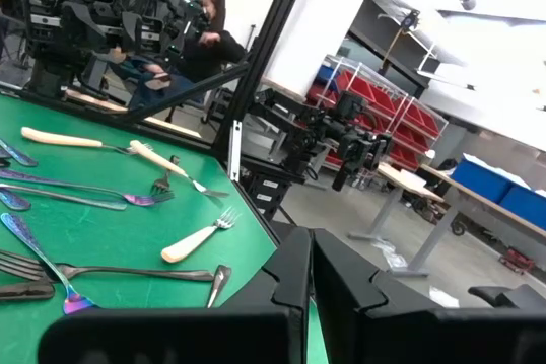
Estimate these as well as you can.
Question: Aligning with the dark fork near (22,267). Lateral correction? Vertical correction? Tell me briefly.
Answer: That's 223 millimetres to the left and 100 millimetres down.

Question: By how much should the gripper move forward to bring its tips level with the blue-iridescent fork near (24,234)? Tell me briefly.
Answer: It's 173 millimetres.

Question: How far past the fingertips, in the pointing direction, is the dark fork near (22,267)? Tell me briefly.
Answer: About 133 millimetres, forward only.

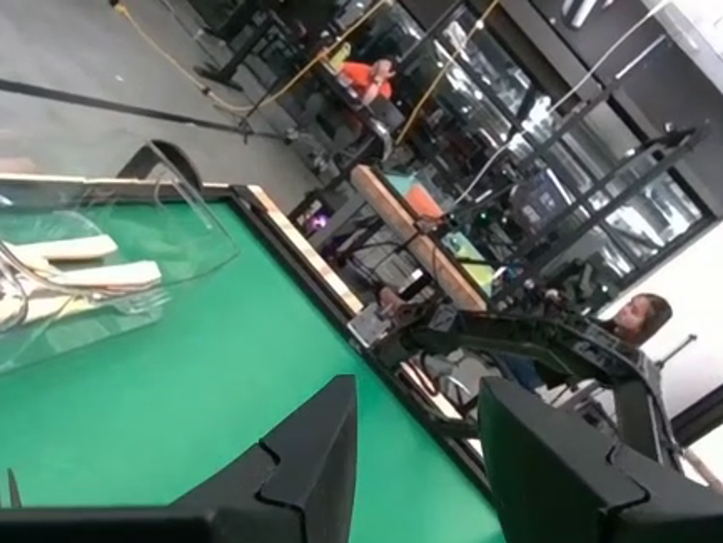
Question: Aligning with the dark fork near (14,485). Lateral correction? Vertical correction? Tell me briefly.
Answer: That's 226 millimetres to the left and 157 millimetres down.

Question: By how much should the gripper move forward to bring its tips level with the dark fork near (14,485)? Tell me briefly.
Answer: It's 170 millimetres.

